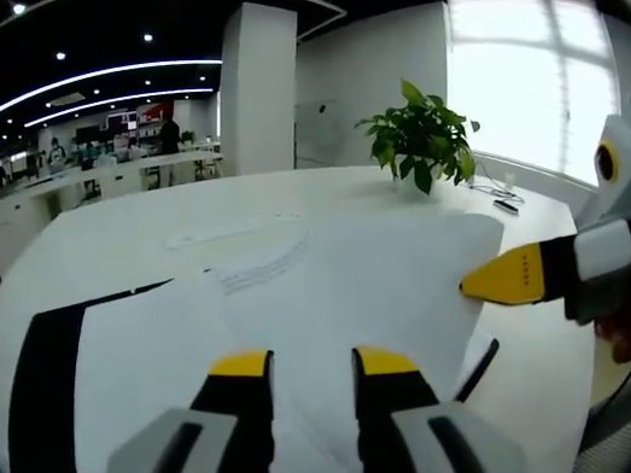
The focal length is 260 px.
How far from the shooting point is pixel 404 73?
222.3cm

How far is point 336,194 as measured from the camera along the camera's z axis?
0.735 metres

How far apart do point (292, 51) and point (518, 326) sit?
126.99 inches

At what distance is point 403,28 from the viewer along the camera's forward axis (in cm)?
203.1

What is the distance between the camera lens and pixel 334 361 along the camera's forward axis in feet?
0.612

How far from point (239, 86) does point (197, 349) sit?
2769mm

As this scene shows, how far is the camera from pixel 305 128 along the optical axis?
3.390 m

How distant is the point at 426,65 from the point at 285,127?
5.772 feet

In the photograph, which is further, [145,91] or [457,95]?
[145,91]

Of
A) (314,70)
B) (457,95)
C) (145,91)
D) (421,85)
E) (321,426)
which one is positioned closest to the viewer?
(321,426)

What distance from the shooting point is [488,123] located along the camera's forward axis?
1737 millimetres

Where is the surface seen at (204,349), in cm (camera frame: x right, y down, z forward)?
(-9.8, 10.0, 19.4)

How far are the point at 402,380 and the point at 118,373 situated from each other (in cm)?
22.9

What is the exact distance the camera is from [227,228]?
475mm

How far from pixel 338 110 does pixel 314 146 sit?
2.272ft

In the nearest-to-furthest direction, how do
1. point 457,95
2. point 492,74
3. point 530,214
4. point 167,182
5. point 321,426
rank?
point 321,426
point 530,214
point 492,74
point 457,95
point 167,182

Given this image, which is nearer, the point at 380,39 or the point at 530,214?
the point at 530,214

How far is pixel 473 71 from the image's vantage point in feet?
5.467

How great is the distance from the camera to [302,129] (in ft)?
11.343

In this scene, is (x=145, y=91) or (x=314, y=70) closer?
(x=314, y=70)

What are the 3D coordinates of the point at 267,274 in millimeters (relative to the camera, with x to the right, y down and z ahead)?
(-59, 47, 307)

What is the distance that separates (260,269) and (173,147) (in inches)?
170.99

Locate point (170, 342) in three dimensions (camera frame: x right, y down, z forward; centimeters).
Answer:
(-13.6, 10.0, 19.6)
